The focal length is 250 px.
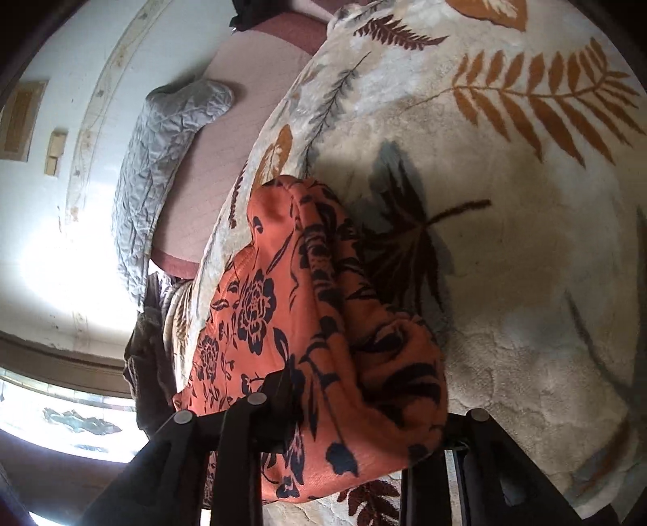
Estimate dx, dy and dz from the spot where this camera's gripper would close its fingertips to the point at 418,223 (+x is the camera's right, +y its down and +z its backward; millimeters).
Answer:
(52, -73, -7)

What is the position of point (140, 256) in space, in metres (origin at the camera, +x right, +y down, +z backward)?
(-0.497, -0.075, -0.516)

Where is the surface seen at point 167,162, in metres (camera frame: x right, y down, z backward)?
(-0.357, -0.272, -0.415)

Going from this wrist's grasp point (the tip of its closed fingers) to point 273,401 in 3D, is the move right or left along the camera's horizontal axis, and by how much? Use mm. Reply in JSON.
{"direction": "left", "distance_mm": 20}

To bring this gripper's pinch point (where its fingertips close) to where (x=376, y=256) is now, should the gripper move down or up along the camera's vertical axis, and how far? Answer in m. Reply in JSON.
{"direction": "up", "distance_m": 0.055}

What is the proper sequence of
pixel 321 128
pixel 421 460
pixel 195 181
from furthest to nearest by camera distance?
1. pixel 195 181
2. pixel 321 128
3. pixel 421 460

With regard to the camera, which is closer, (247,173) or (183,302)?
(247,173)

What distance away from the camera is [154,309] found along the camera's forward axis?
0.702m

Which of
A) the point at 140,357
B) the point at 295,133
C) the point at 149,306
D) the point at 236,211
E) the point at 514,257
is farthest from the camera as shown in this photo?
the point at 149,306

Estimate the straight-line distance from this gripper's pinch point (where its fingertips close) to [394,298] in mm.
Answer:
50

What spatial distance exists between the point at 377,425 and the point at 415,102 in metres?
0.206

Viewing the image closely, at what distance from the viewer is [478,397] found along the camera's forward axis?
0.092 metres

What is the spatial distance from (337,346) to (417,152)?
0.420 ft

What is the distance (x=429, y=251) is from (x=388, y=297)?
0.038 metres

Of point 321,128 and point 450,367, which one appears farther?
point 321,128

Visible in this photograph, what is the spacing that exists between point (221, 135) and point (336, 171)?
0.428m

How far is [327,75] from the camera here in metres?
0.272

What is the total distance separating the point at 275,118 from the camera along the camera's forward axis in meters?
0.398

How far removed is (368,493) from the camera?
0.118 metres

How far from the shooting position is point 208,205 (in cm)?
55.4

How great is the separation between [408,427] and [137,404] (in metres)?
0.866

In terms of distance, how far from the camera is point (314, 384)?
0.080 meters

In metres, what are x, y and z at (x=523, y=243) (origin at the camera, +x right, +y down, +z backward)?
(0.088, -0.019, -0.086)

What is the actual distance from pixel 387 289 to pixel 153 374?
2.695 feet

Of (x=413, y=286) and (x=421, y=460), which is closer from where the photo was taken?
(x=421, y=460)

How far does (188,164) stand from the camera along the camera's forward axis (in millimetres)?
468

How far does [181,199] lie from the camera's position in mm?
518
